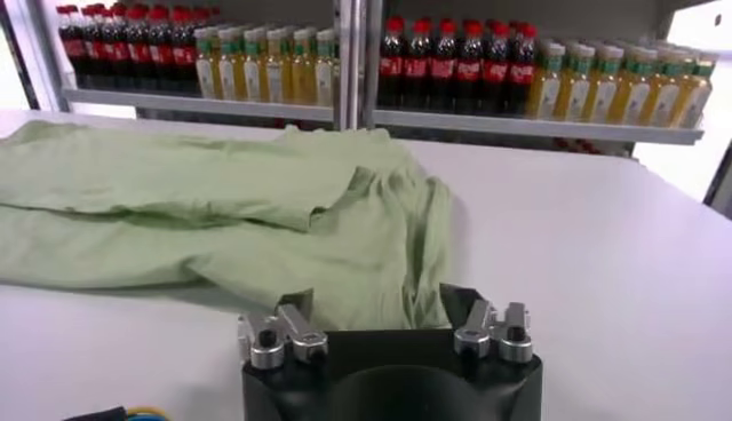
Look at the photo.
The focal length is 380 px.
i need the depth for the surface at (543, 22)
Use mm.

The surface at (543, 22) sits about 1234 mm away.

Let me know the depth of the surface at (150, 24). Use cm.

Close to 109.6 cm.

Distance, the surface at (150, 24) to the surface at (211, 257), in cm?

Close to 113.3 cm.

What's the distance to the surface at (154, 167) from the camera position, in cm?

I'd say 43.8 cm.

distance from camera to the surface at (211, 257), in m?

Close to 0.280 m.

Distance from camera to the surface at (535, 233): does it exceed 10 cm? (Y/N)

Y

